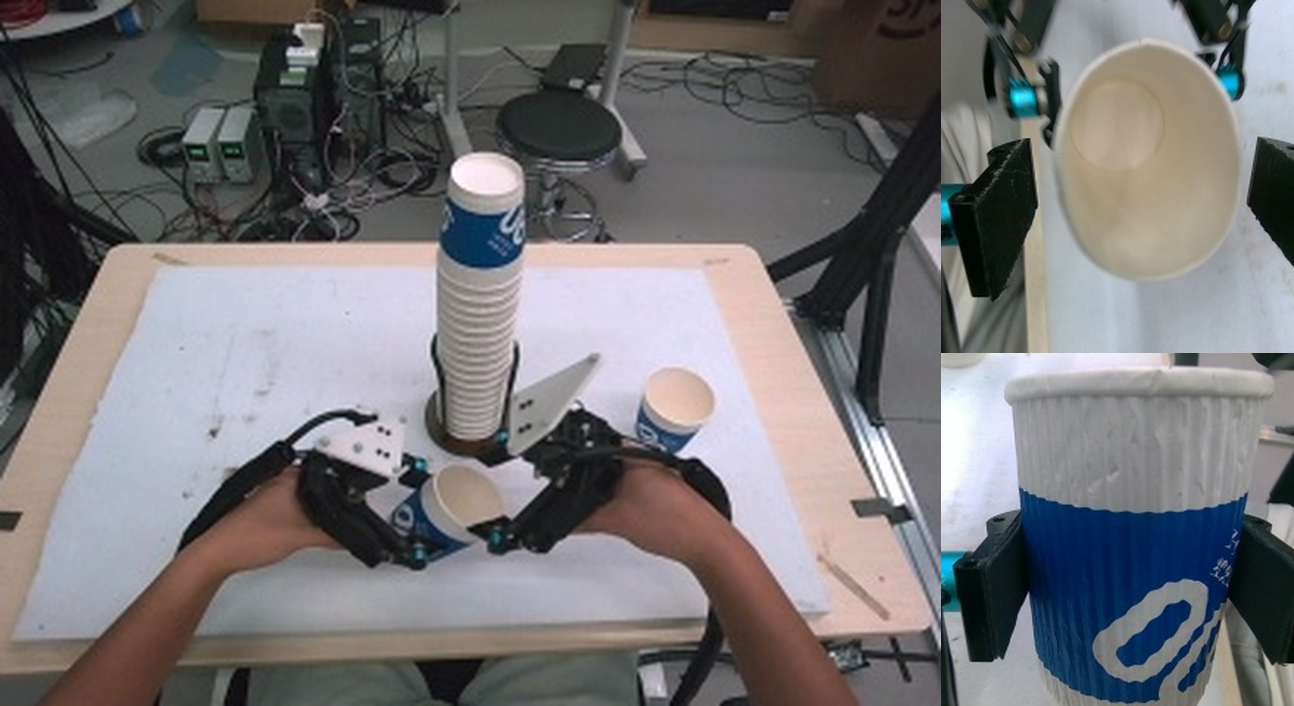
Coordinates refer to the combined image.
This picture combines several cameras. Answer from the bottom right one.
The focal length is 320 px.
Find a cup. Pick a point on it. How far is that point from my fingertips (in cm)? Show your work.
Where the fingertips would meet: pixel (1124, 546), depth ≈ 11.2 cm
Cup: pixel (1137, 574), depth ≈ 6.8 cm
Forward = object depth - fingertip depth = 6.8 - 11.2 = -4.4 cm
Right of the fingertips ≈ -0.2 cm
Down from the fingertips ≈ 0.3 cm
Total distance = sqrt(forward^2 + right^2 + down^2) = sqrt((-4.4)^2 + (-0.2)^2 + 0.3^2) = 4.4 cm
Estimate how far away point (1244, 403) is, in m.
0.062
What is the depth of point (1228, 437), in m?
0.063
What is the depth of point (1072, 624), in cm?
7.8
